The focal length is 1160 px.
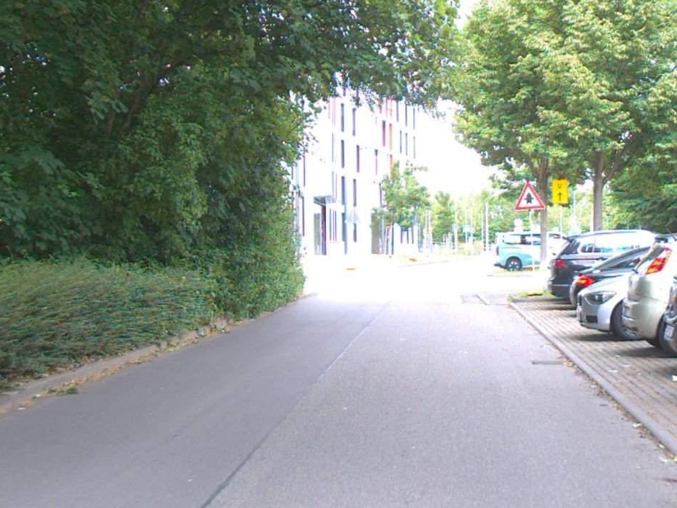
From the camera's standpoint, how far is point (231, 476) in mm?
7722

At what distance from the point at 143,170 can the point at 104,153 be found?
2.11 feet

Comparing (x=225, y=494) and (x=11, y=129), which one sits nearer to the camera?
(x=225, y=494)

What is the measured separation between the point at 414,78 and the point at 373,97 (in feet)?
8.79

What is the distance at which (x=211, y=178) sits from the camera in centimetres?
1899

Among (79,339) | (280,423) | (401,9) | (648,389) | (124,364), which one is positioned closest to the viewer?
(280,423)

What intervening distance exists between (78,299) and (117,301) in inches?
59.4

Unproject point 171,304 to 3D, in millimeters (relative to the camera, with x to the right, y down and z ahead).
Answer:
(-2430, 711, 17388)

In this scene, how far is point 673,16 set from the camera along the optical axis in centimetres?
2913

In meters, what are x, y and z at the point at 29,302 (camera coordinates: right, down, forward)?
(-3.02, 0.45, 11.79)

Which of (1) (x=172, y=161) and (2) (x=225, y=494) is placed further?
(1) (x=172, y=161)

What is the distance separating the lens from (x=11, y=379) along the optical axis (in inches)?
456

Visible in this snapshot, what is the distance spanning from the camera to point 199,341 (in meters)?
17.7

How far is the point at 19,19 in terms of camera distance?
14433 millimetres

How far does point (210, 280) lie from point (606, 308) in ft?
20.6

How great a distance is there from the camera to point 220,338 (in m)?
18.3

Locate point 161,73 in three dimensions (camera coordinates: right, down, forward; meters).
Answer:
(-2.85, -2.79, 19.21)

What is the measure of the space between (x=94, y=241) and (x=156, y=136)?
2529mm

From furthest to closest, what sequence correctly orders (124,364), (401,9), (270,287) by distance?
(270,287)
(401,9)
(124,364)

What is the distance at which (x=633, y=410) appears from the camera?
10.5 metres

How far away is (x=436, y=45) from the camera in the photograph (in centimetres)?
2016

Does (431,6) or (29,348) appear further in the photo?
(431,6)

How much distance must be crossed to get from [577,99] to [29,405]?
1957 cm
